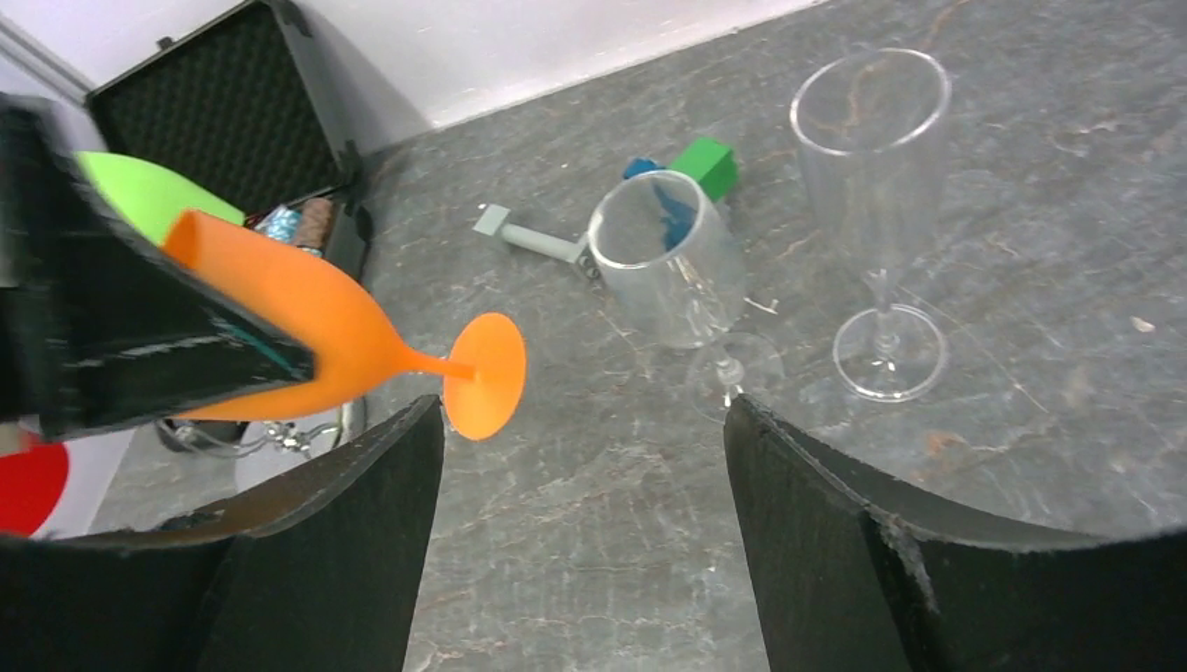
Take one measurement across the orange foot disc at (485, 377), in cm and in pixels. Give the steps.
Physical size ~ 7.4 cm
Endpoints: (470, 439), (501, 314)
Size in the image = sqrt((501 - 470)**2 + (439 - 314)**2) = 129 px
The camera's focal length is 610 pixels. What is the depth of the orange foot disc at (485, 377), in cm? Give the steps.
Distance = focal length * physical size / size in the image = 610 * 7.4 / 129 = 35.0 cm
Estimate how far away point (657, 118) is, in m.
0.584
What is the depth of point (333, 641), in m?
0.085
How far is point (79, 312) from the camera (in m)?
0.180
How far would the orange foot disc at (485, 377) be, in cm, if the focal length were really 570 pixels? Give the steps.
Distance = focal length * physical size / size in the image = 570 * 7.4 / 129 = 32.7 cm
